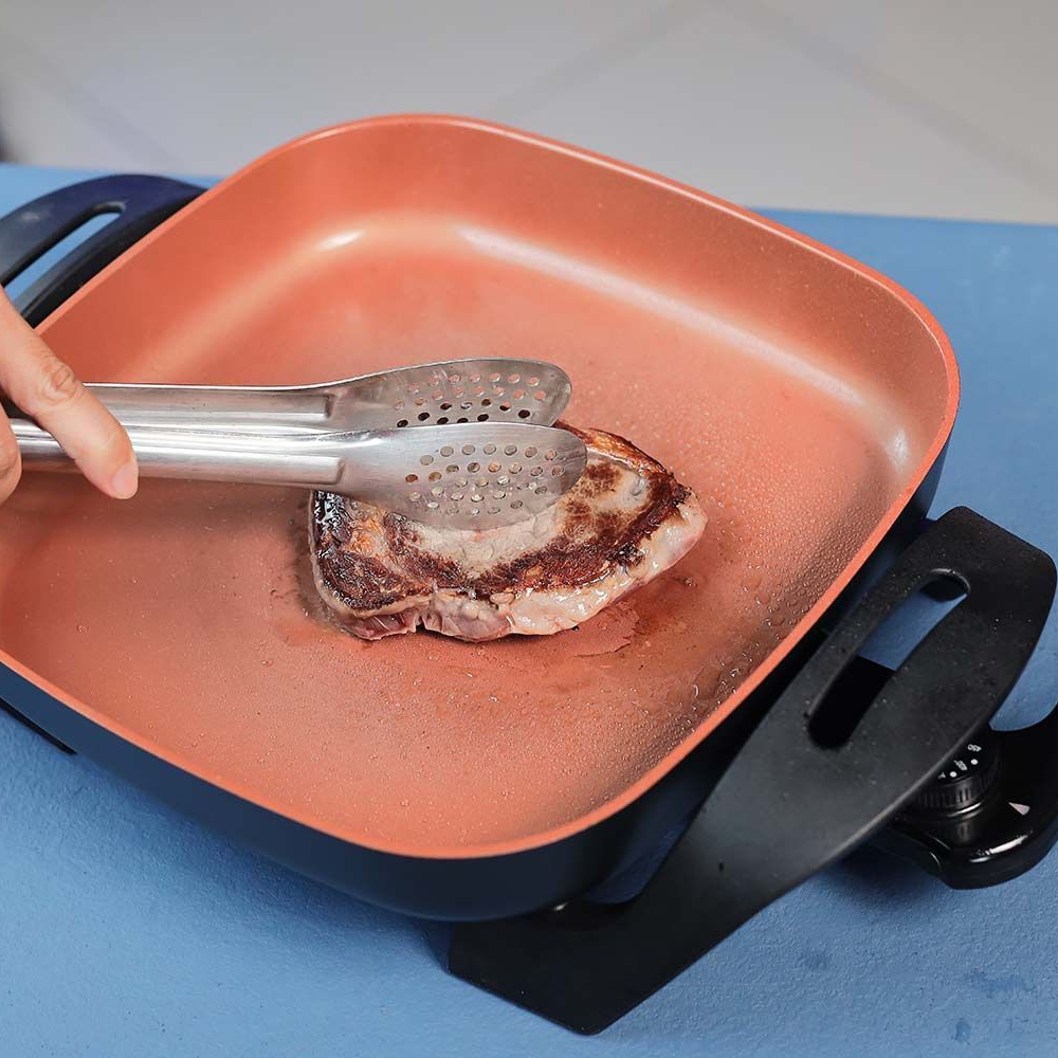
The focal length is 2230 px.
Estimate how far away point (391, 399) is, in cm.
68.0
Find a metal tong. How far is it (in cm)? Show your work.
Position in the image: (364, 440)
Edges: (12, 425), (583, 444)
Size in the image = √((583 − 12)² + (444 − 425)²) = 571 px
True size ≈ 17.0 cm
Distance from the camera = focal length × true size ÷ size in the image = 2230 × 17.0 ÷ 571 = 66.4 cm
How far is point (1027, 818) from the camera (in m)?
0.622
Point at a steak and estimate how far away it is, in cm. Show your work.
Position in the image: (507, 557)
Edges: (320, 588), (704, 516)
Size in the image = √((704 − 320)² + (588 − 516)²) = 391 px
True size ≈ 11.8 cm
Distance from the camera = focal length × true size ÷ size in the image = 2230 × 11.8 ÷ 391 = 67.3 cm
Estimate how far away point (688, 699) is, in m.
0.657
